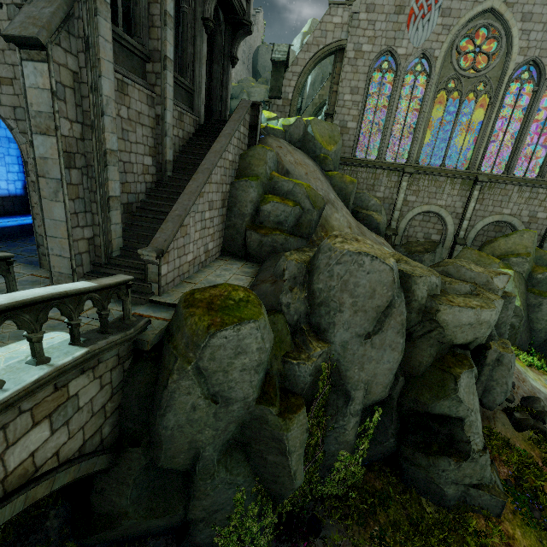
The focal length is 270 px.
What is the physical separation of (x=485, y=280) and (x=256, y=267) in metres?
9.11

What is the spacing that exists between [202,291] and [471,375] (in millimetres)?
9088

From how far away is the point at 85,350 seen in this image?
15.7 feet

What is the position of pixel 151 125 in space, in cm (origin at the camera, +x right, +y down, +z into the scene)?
(-447, -545, 1005)

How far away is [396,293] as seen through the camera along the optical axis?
8.11m

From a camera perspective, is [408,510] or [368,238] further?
[368,238]

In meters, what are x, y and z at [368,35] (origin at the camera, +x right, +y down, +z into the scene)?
(6.37, -15.91, 18.28)

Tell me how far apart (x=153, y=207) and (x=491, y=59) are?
2282 cm

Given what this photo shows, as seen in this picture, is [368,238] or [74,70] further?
[368,238]

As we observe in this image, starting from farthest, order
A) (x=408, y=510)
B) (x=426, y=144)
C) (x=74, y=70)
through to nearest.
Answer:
(x=426, y=144) → (x=408, y=510) → (x=74, y=70)

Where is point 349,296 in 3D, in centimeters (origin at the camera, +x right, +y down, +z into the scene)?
(219, 65, 785)

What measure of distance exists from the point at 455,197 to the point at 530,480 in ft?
55.9

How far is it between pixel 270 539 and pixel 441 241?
2110 cm

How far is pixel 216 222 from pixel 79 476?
8.92m

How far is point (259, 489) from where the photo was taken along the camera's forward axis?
24.8ft

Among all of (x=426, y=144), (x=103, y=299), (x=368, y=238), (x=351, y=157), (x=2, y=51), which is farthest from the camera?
(x=426, y=144)

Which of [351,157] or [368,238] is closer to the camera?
[368,238]

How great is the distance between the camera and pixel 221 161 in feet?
36.3

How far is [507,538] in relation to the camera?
27.4 feet

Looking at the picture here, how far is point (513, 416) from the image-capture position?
1145 centimetres

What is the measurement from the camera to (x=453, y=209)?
66.4 ft

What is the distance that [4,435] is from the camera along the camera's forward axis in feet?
12.3

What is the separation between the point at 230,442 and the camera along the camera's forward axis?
703 centimetres
